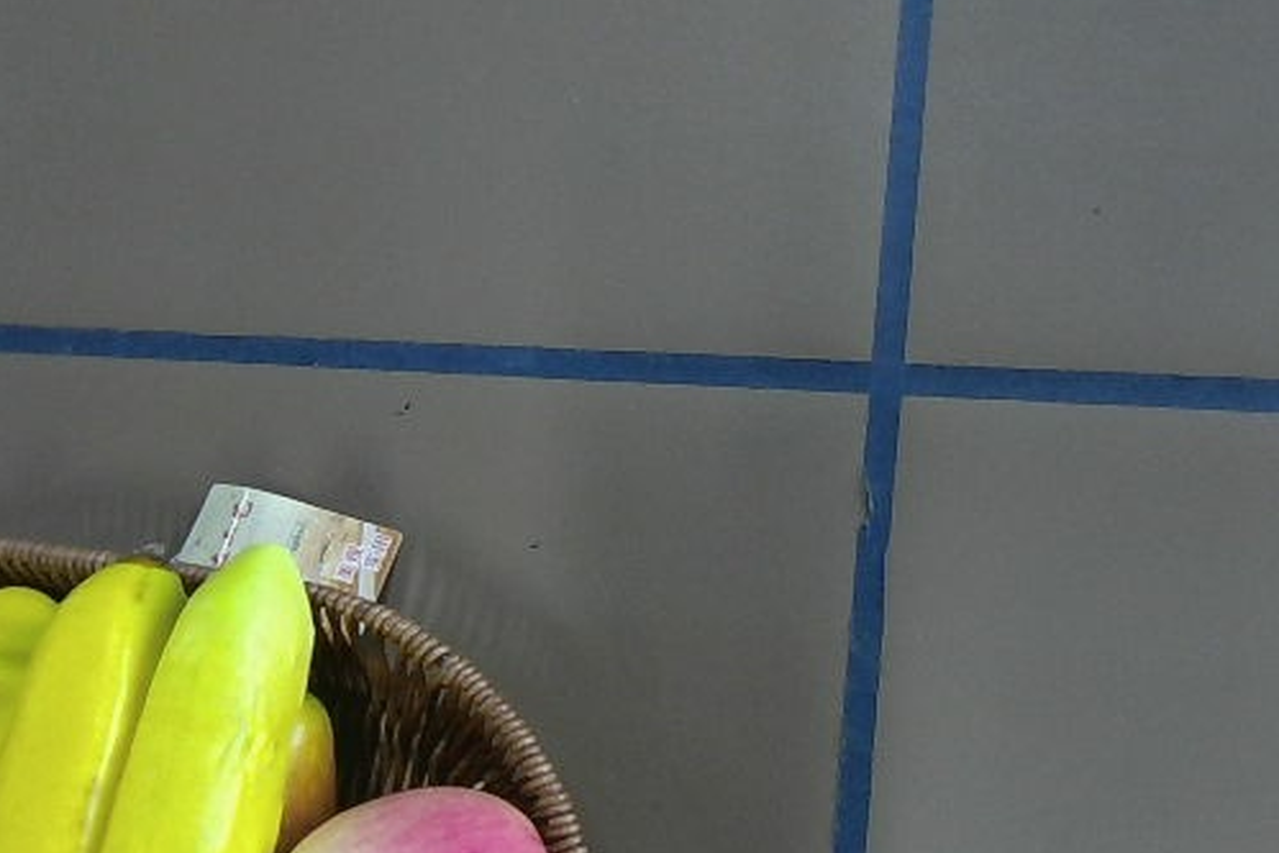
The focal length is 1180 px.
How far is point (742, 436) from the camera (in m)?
0.375
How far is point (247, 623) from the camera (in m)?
0.314
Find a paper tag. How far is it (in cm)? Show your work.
Pixel: (344, 552)
Opposite edges: (195, 521), (394, 559)
Apparent size = √((394 − 195)² + (559 − 521)²) = 203 px
True size ≈ 7.1 cm
Depth = focal length × true size ÷ apparent size = 1180 × 7.1 ÷ 203 = 41.3 cm
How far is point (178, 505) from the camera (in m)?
0.405
